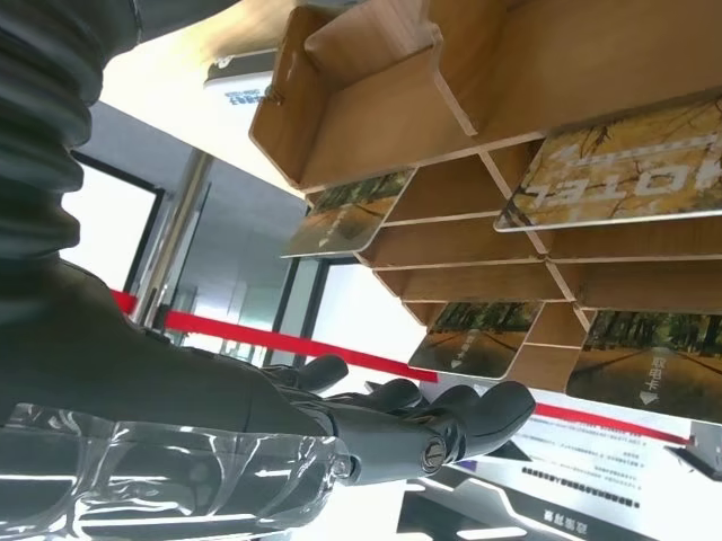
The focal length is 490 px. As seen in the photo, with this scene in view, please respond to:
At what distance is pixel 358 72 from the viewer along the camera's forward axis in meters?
0.21

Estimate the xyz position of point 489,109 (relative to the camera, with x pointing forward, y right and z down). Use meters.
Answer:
(0.144, 0.039, -0.048)

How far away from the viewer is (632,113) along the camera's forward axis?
4.33 inches

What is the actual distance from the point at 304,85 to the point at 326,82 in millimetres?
12

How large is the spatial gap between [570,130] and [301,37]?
13.4 centimetres

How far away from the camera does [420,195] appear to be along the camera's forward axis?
0.625ft

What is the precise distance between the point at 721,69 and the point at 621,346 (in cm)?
9.6

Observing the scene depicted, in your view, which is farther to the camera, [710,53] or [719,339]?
[719,339]

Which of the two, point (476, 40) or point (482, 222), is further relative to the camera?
point (482, 222)

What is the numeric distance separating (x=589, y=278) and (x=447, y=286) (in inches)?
2.69

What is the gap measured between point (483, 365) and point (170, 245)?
1248 mm

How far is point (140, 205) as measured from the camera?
9.815 ft

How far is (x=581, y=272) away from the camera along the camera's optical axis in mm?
184

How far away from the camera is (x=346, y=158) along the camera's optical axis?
7.67 inches

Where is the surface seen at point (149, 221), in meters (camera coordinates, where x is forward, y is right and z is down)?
(3.004, -1.242, -0.290)

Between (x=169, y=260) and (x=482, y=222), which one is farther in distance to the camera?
(x=169, y=260)

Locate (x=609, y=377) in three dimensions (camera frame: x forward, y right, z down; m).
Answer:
(0.155, 0.083, 0.036)

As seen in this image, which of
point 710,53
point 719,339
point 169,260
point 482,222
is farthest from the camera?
point 169,260

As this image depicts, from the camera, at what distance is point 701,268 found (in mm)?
154

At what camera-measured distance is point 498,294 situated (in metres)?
0.21

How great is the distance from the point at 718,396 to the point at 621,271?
0.193 ft

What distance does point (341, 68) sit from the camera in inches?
8.38

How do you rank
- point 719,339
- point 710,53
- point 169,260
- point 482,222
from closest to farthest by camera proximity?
point 710,53 < point 719,339 < point 482,222 < point 169,260
